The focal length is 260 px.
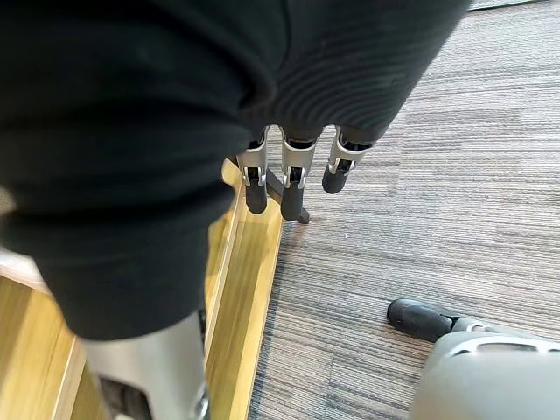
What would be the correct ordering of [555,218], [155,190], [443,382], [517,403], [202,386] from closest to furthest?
[155,190] → [202,386] → [517,403] → [443,382] → [555,218]

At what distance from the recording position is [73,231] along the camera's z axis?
43 mm

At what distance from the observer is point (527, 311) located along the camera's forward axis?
44.5 centimetres

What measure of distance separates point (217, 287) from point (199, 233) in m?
0.329

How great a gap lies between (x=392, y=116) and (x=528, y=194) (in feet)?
1.946

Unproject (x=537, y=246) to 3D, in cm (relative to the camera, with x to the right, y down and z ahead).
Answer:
(47.5, 4.9, 46.2)

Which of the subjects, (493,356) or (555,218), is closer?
(493,356)

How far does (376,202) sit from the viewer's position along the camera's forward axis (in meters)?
0.578

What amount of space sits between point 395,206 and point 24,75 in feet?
1.993

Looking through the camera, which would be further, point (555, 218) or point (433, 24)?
point (555, 218)

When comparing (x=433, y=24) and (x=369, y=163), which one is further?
(x=369, y=163)

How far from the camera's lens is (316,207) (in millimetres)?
626

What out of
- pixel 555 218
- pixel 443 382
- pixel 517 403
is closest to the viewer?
pixel 517 403

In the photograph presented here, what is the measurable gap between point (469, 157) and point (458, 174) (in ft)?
0.135

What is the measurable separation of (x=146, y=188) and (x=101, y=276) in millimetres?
18

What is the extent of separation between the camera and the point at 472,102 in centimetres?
55.8

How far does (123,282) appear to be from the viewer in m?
0.049

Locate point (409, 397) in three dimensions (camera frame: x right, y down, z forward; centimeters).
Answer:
(24.9, 32.5, 47.5)

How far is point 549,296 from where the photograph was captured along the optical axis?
0.437 meters

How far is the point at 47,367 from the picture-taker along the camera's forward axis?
0.219 meters

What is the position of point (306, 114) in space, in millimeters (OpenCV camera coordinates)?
(10, -30, 75)

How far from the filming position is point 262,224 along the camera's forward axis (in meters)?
0.546

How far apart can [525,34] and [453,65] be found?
154mm
